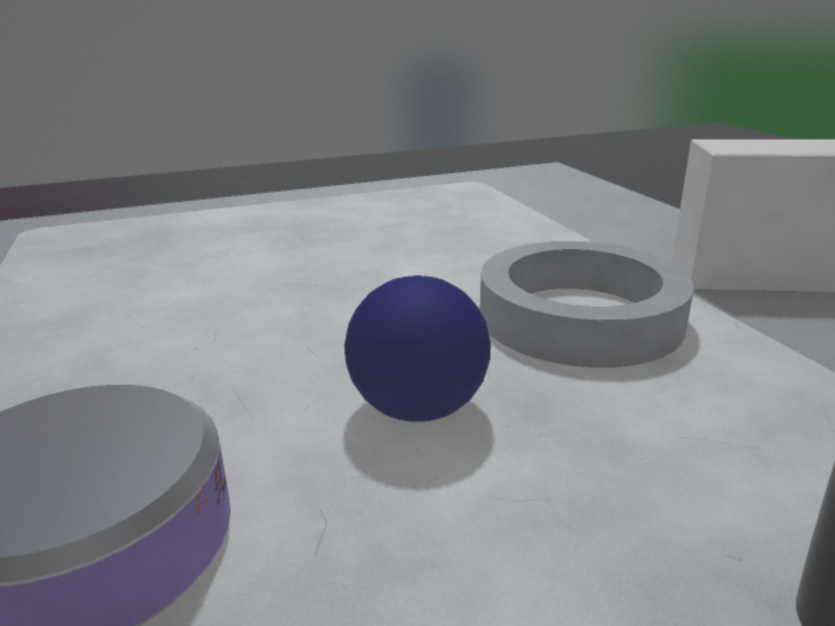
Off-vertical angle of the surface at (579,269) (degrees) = 0
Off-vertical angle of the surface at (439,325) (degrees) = 41
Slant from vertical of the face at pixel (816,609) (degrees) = 2
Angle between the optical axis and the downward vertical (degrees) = 65
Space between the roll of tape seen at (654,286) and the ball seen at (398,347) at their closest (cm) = 4
